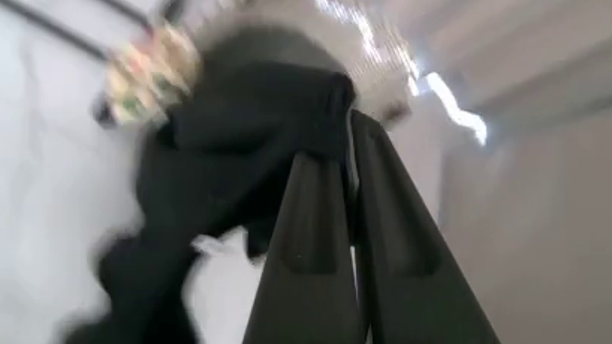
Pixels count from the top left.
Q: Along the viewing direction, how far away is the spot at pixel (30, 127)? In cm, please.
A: 93.6 centimeters.
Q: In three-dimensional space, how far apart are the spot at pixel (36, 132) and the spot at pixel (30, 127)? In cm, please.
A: 1.4 centimeters.
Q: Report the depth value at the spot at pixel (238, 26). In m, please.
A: 0.887 meters.
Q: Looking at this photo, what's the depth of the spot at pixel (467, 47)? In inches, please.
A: 58.3 inches.
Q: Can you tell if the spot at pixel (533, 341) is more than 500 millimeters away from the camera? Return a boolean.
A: True
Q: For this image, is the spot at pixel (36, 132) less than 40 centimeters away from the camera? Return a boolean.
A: False
